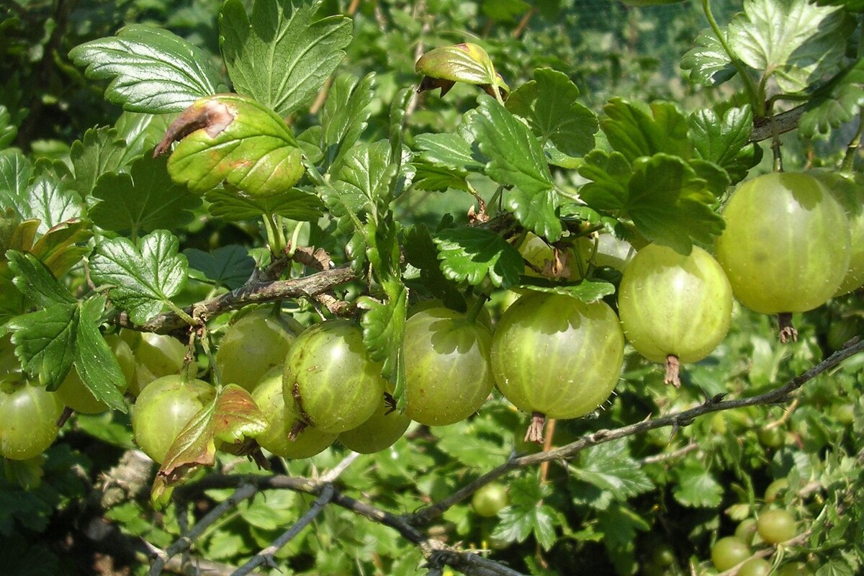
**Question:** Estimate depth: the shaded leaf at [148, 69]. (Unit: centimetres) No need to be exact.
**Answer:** ~21cm

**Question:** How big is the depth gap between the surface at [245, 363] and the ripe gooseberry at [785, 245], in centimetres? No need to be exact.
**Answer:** ~3cm

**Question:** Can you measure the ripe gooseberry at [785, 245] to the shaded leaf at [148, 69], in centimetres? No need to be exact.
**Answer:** ~12cm

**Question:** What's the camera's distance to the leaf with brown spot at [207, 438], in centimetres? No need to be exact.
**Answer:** ~19cm

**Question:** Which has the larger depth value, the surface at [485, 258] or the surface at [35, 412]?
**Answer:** the surface at [35, 412]

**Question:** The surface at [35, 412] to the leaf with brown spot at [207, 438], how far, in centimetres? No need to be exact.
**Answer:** ~5cm

